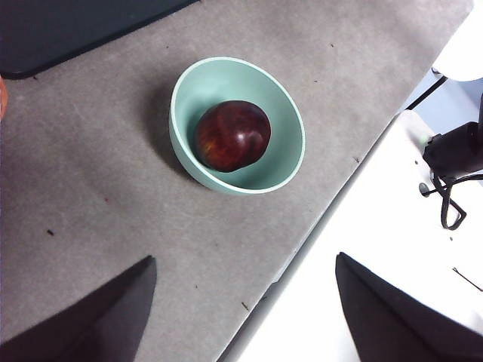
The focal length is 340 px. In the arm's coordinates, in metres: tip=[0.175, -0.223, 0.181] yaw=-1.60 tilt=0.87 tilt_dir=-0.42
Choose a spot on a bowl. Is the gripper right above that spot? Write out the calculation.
Bowl: pixel (216, 79)
Going straight down, the gripper lands at: (160, 303)
Gap right in the picture ≈ 0.024 m
Gap up in the picture ≈ 0.191 m
Picture right, in the arm's axes = (cos(yaw), sin(yaw)) = (cos(-1.60), sin(-1.60)) = (-0.029, -1.000)
Picture up, in the arm's axes = (-sin(yaw), cos(yaw)) = (1.000, -0.029)
Move = gap right × picture right + gap up × picture up = 0.024 × (-0.029, -1.000) + 0.191 × (1.000, -0.029) = (0.190, -0.030) m
New position = tip + move = (0.175, -0.223) + (0.190, -0.030) = (0.365, -0.253) m
Length of the move = √(0.190² + (-0.030)²) = 0.192 m
Lined up (within 0.02 m)? 0.192 ≥ 0.02, so no
